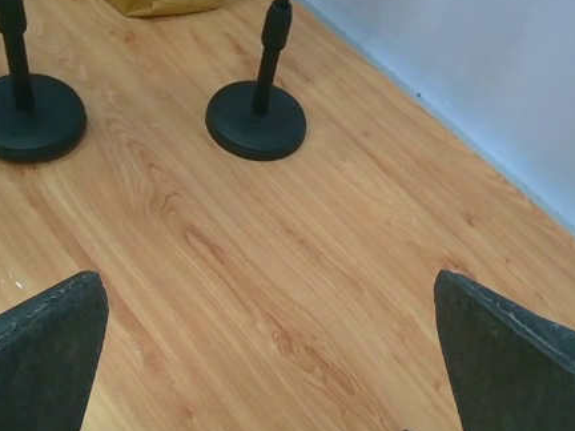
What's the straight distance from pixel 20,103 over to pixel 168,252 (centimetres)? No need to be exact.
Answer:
20 centimetres
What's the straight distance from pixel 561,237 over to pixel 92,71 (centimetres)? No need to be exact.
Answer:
54 centimetres
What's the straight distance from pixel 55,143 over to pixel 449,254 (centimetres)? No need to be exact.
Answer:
40 centimetres
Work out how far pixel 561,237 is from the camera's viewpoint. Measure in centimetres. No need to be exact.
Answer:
62 centimetres
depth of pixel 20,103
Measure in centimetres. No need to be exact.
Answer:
53 centimetres
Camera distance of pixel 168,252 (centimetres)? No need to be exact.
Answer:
51 centimetres
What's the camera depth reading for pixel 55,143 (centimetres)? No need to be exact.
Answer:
53 centimetres
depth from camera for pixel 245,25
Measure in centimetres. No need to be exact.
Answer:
73 centimetres
